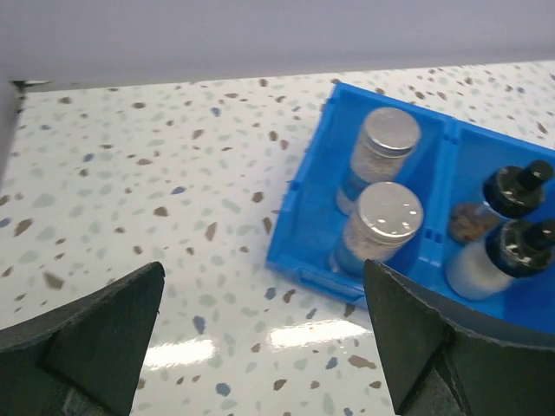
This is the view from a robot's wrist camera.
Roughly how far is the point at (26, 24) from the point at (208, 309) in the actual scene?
48.4 cm
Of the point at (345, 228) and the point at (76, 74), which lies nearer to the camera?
the point at (345, 228)
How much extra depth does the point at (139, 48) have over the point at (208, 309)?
14.6 cm
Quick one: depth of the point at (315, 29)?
55.3 cm
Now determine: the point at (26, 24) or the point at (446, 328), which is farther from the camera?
the point at (26, 24)
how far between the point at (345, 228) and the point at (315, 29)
38.3 cm
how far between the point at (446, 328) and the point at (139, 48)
60.6 cm
